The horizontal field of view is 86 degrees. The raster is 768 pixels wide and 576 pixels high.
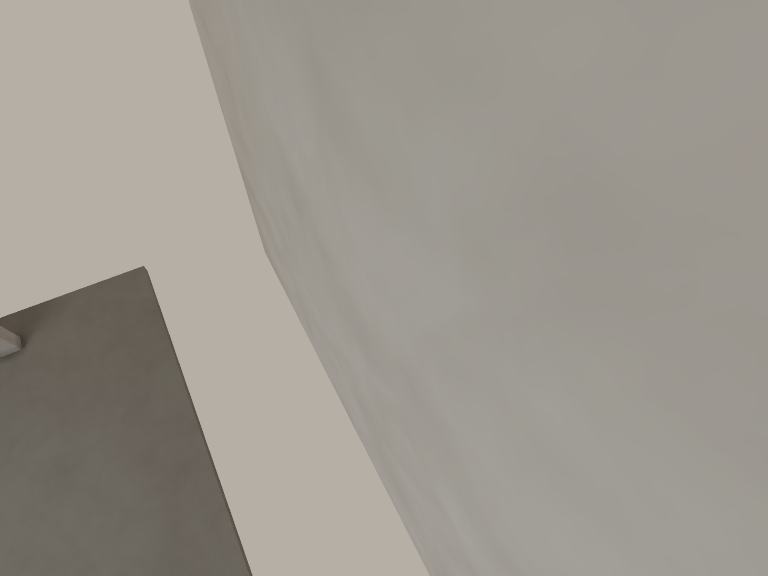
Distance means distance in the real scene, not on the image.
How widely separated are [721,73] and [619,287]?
122mm

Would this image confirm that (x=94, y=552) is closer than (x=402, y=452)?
No

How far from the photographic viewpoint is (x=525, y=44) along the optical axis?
9.52 inches

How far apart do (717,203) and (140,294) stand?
94.32 inches

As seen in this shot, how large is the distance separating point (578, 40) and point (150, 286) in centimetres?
234.9

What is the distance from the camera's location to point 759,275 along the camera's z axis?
0.182 meters

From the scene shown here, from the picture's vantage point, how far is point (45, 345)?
6.423ft

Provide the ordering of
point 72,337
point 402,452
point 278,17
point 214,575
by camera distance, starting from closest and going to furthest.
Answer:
point 278,17 → point 402,452 → point 214,575 → point 72,337

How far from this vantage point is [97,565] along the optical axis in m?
1.555

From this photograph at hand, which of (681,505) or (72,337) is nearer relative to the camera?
(681,505)

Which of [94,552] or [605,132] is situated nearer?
[605,132]

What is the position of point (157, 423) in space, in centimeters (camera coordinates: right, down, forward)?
(-99.8, 59.7, 182.1)

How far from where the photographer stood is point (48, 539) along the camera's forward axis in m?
1.584

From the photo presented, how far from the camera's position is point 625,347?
0.267 metres

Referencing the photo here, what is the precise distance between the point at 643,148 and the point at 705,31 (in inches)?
2.06

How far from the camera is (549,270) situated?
30.2cm

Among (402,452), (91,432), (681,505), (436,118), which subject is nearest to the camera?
(681,505)

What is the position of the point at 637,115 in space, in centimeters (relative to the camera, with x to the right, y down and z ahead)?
(12.3, -8.4, 20.1)

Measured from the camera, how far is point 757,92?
15.8 centimetres

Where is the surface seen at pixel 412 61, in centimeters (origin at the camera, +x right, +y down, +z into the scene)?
(2.4, -19.0, 34.8)

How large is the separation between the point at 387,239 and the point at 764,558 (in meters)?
0.449

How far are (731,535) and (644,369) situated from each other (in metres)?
0.111

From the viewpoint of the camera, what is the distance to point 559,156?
0.252 meters
